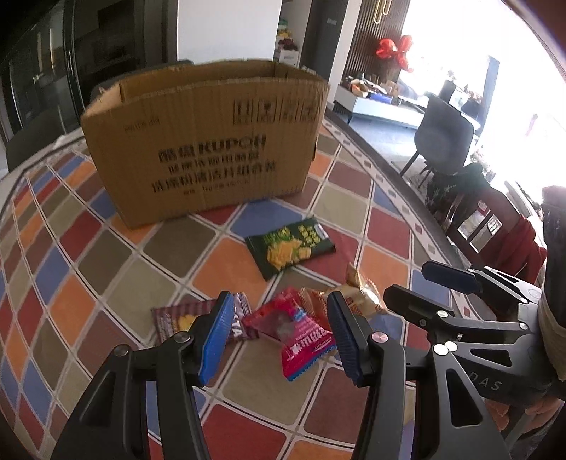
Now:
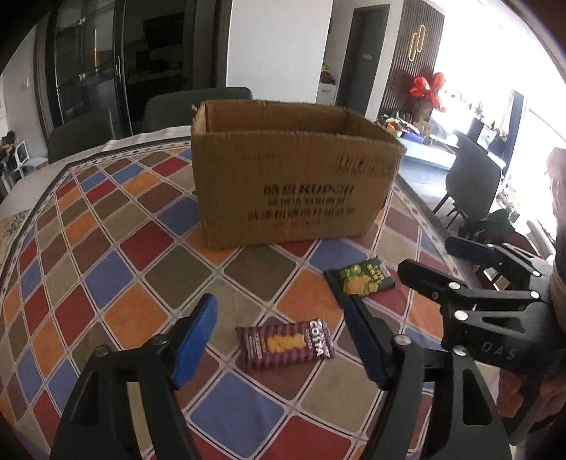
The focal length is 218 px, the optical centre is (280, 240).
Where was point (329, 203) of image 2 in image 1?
[240, 161]
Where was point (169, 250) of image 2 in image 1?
[98, 236]
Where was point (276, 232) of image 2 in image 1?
[190, 201]
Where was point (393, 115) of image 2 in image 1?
[359, 76]
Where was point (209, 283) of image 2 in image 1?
[129, 265]
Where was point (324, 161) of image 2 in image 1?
[218, 112]
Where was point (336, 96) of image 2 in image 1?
[299, 61]
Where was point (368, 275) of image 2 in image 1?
[299, 239]
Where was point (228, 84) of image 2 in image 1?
[178, 58]
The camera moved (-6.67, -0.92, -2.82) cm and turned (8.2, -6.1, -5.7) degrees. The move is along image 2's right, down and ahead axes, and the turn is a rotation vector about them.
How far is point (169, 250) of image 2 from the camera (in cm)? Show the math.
Same point in image 1: (98, 236)
Lens distortion: too large to triangulate
Depth ~ 26.0 cm
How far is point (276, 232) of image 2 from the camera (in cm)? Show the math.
Same point in image 1: (190, 201)
Lens distortion: too large to triangulate
Depth ~ 26.5 cm
